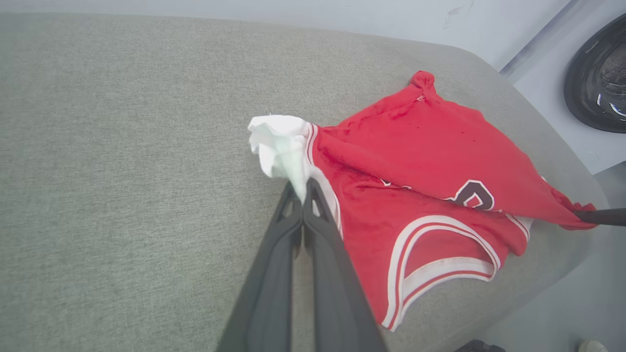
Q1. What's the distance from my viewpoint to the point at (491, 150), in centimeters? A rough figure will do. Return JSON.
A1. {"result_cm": 30}

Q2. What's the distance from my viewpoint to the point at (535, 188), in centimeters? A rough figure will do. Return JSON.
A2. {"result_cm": 29}

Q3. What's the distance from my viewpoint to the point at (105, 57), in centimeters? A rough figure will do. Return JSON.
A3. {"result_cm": 26}

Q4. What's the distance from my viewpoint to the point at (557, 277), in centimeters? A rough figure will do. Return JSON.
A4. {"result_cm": 29}

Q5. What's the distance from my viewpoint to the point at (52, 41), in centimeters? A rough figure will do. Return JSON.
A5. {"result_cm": 26}

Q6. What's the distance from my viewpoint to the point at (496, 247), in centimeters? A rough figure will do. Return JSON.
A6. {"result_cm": 26}

